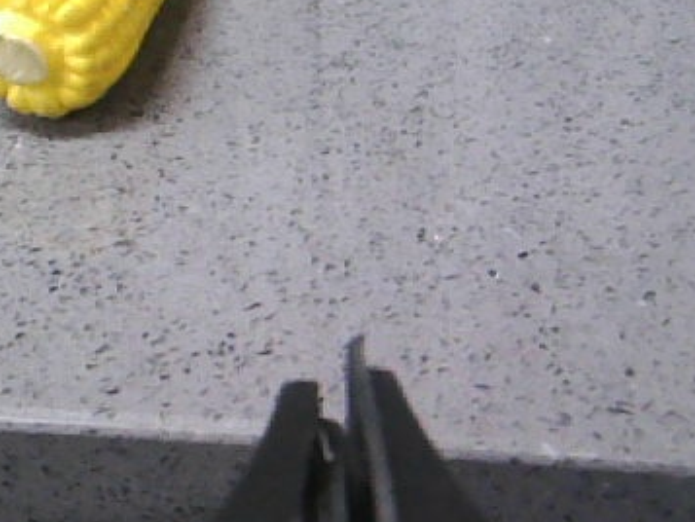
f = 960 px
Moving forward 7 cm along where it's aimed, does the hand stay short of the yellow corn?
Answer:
yep
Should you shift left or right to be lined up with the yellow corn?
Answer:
left
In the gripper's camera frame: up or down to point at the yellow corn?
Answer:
up
